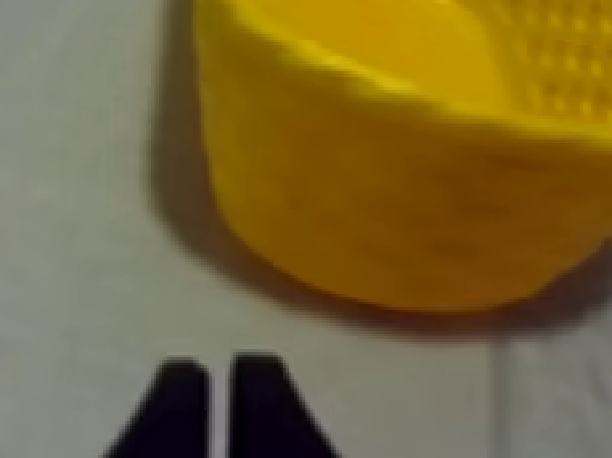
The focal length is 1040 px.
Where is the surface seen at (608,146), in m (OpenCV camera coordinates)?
(0.080, -0.022, 0.266)

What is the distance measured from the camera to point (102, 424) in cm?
28.6

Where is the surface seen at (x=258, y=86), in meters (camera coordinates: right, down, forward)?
(-0.013, -0.038, 0.273)

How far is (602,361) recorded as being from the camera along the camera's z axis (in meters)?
0.357

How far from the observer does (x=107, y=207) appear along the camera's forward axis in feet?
1.104

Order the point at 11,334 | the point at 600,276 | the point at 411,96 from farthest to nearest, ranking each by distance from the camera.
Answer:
the point at 600,276 > the point at 11,334 > the point at 411,96

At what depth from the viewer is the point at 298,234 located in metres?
0.315

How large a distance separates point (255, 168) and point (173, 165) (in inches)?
2.45

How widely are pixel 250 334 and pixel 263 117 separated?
0.075 metres

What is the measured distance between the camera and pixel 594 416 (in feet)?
1.115

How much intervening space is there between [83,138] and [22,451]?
0.401 ft

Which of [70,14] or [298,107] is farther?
[70,14]

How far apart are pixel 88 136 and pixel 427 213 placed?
0.131 m

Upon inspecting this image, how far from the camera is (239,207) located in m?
0.325

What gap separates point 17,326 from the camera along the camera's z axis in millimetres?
298

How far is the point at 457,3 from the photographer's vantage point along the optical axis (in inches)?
18.06

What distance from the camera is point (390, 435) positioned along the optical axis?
12.29 inches

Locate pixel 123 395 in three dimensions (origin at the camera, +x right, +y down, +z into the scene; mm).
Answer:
(-53, 49, 294)

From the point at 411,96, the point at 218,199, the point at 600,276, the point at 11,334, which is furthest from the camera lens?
the point at 600,276

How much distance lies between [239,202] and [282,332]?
4.3 cm

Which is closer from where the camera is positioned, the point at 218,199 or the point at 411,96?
the point at 411,96

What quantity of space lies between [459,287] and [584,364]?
65 millimetres
